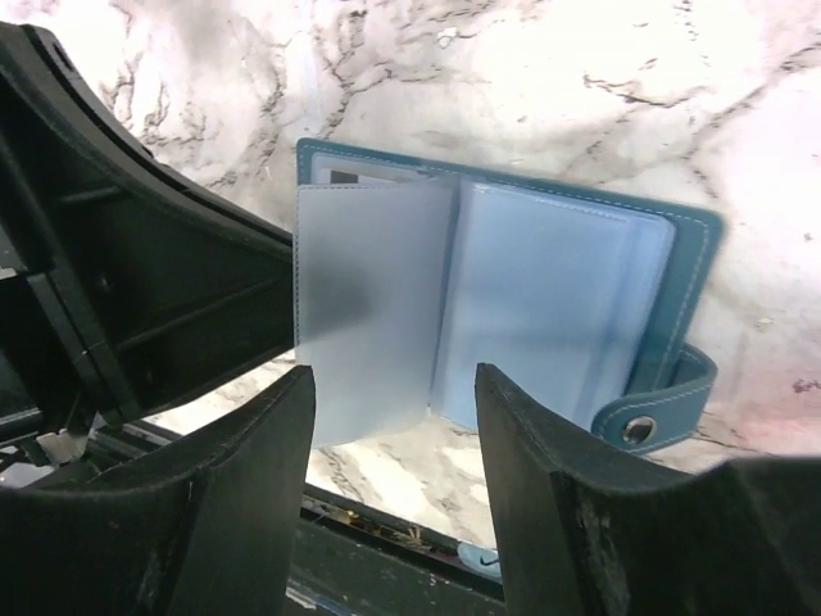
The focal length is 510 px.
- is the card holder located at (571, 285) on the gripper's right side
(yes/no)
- Yes.
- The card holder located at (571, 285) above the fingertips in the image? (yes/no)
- Yes.
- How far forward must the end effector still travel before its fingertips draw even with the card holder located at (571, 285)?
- 3.0 centimetres in the pointing direction.
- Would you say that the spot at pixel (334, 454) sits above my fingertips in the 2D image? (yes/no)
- No.
